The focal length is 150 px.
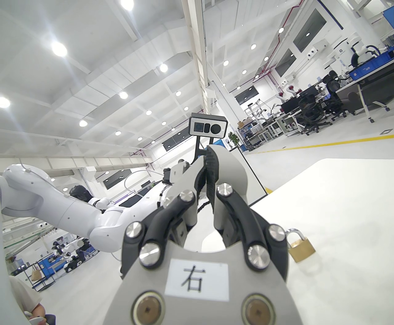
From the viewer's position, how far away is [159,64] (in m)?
3.931

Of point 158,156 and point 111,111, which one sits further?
point 158,156

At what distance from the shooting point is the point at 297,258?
0.264 metres

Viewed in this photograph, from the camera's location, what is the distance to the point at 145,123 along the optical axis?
568.3 centimetres

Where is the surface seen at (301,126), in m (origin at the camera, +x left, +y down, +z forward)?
(-3.056, -0.845, 4.167)

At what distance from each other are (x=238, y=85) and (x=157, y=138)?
4.474m

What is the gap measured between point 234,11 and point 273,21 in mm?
2108

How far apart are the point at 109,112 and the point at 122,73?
4.362 ft

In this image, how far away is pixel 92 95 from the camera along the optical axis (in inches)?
134.89

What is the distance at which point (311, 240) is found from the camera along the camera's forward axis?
0.286 m

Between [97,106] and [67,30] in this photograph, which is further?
[97,106]

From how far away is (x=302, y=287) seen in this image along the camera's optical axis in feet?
0.709

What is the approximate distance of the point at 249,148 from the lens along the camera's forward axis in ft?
19.829

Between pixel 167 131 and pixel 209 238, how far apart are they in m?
6.592

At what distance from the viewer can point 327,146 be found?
8.098 ft

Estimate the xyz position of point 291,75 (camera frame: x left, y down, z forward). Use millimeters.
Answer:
(-4088, -3414, 6092)

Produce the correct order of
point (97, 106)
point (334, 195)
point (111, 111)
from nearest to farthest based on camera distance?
point (334, 195) < point (97, 106) < point (111, 111)
